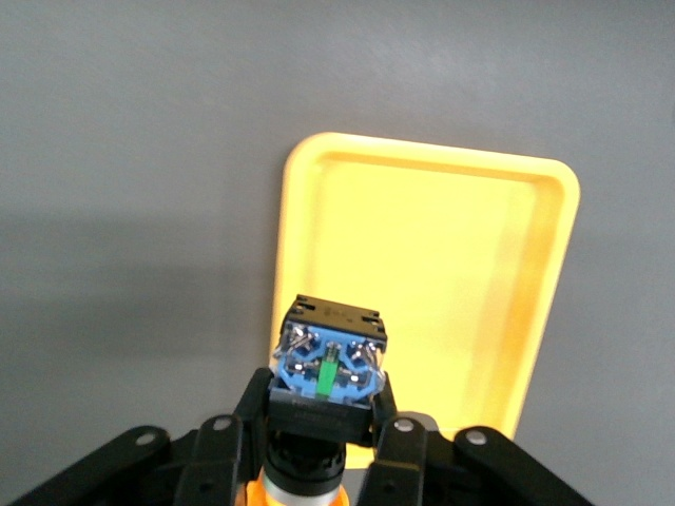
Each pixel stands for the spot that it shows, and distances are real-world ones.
Q: What's the spatial distance between the spot at (189, 93) and the spot at (606, 319)? Tell me briefly.
A: About 0.48 metres.
Q: Tell me the distance from the viewpoint to the spot at (523, 487). Answer in a sentence.
A: The depth is 0.09 metres.
Q: Report the depth value at the spot at (189, 93). Answer in a sentence.
A: The spot at (189, 93) sits about 0.32 metres away.
Q: does the spot at (381, 158) sit closer to the lens than the spot at (582, 332) does
A: yes
